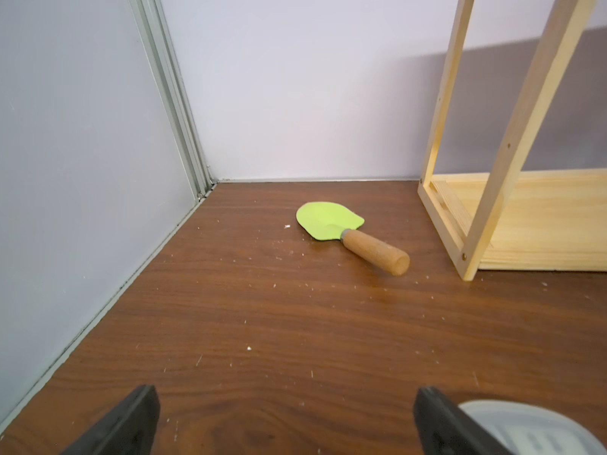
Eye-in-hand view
Which object has the greater depth, the rounded frosted case at (537, 429) or pixel (62, 398)? Reply in plain English. Answer: Depth comparison of the rounded frosted case at (537, 429) and pixel (62, 398): the farther is pixel (62, 398).
For this image, determine the depth of pixel (89, 300). I need it in inches. Roughly is fine. Reply in plain English. Answer: Pixel (89, 300) appears at a camera distance of 11 inches.
Not the pixel distance, the real one: how far is pixel (314, 192) from pixel (481, 226)? I need it in inches. Roughly is fine. Reply in plain English. Answer: The 3D distance between pixel (314, 192) and pixel (481, 226) comes to 9 inches.
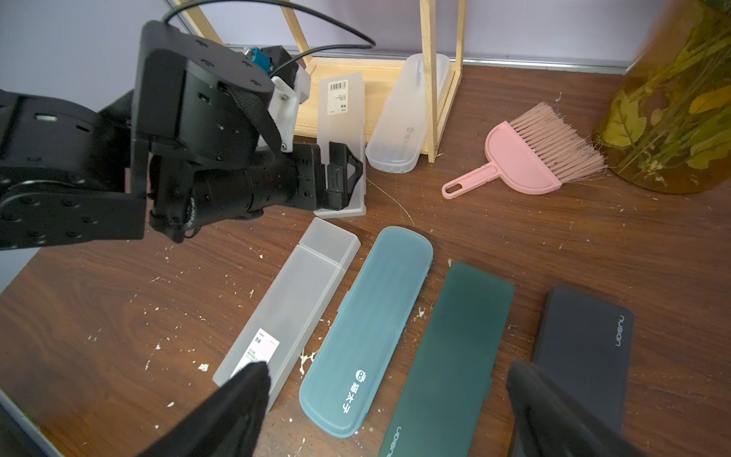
Which object has the greater depth, the teal case at (368, 330) or pixel (231, 171)? Reply in plain English. Answer: Depth comparison of the teal case at (368, 330) and pixel (231, 171): the farther is the teal case at (368, 330).
For this image, determine the depth of pixel (332, 118). I need it in inches. Roughly is fine. Reply in plain English. Answer: Pixel (332, 118) appears at a camera distance of 17 inches.
Not the pixel distance, the real one: how far is the teal case at (368, 330) from pixel (236, 348)? I need it in inches. Roughly is fine. Reply in plain English. Answer: The 3D distance between the teal case at (368, 330) and pixel (236, 348) comes to 6 inches.
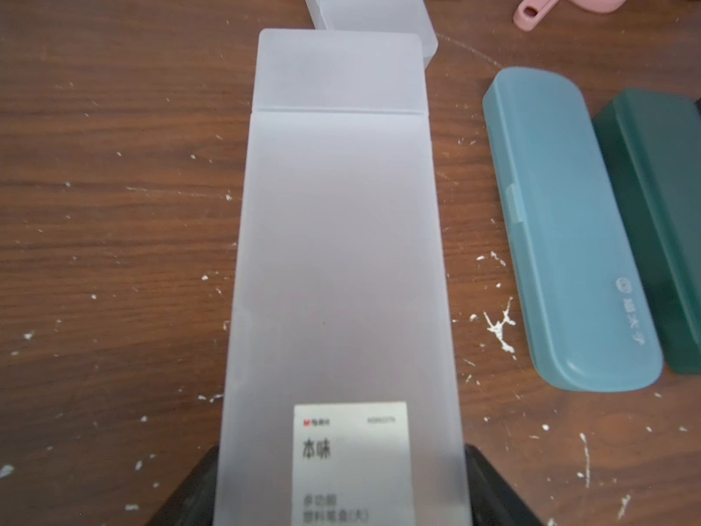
Which object has the greater depth, pixel (587, 23) or the counter at (63, 228)? Reply in plain English. Answer: Depth comparison of pixel (587, 23) and the counter at (63, 228): the farther is pixel (587, 23).
For this image, determine the depth of the dark green case at (673, 237). I need it in inches. Roughly is fine. Reply in plain English. Answer: The dark green case at (673, 237) appears at a camera distance of 8 inches.
Not the pixel distance, the real one: how far is the counter at (63, 228) from the dark green case at (673, 237)? I need it in inches. Roughly is fine. Reply in plain English. Answer: The 3D distance between the counter at (63, 228) and the dark green case at (673, 237) comes to 15 inches.
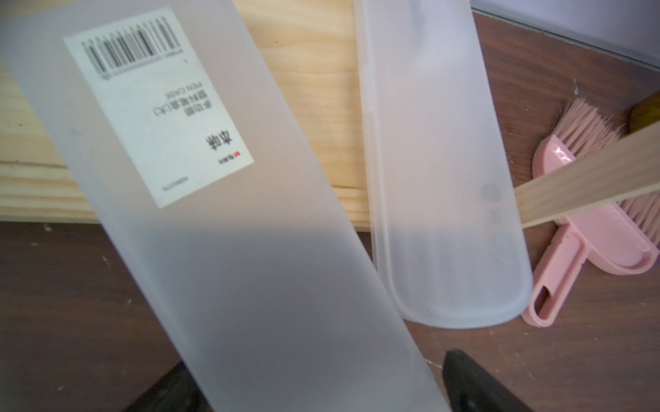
Which object has the greater depth, pixel (348, 45) or pixel (492, 284)? Reply in plain English. Answer: Depth comparison of pixel (348, 45) and pixel (492, 284): the farther is pixel (348, 45).
For this image, determine the depth of the rounded case at (439, 179). I need it in inches. Roughly is fine. Reply in plain English. Answer: The rounded case at (439, 179) appears at a camera distance of 5 inches.
Not the pixel distance, the real one: how far is the rounded case at (439, 179) from pixel (348, 45)? I need it in inches. Roughly is fine. Reply in plain English. Answer: The 3D distance between the rounded case at (439, 179) and pixel (348, 45) comes to 4 inches.
